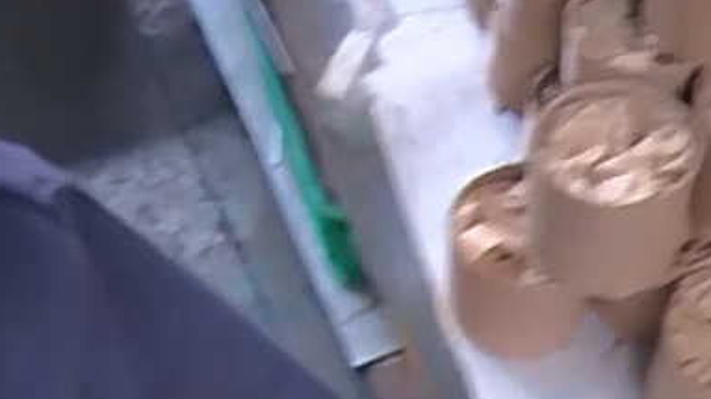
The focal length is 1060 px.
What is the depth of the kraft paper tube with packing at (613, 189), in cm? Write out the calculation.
Edges: (613, 80), (613, 300)
Actual span ≈ 12.7 cm
Span in the image = 300 - 80 = 220 px
Distance from the camera = focal length * actual span / span in the image = 1060 * 12.7 / 220 = 61.2 cm
